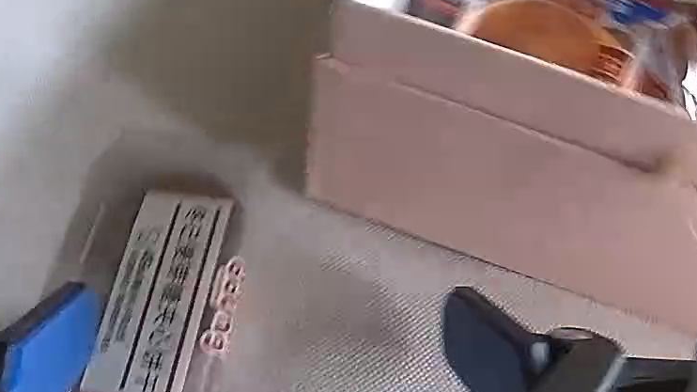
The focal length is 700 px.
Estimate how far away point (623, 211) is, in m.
0.141
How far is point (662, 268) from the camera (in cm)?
14.6
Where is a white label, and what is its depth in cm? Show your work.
Location: (158, 305)
Edges: (115, 285), (205, 310)
Span in pixels = √((205 - 115)² + (310 - 285)²) = 93 px
Real span ≈ 2.4 cm
Distance from the camera = focal length · real span / span in pixels = 700 · 2.4 / 93 = 18.1 cm
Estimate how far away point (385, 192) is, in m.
0.173
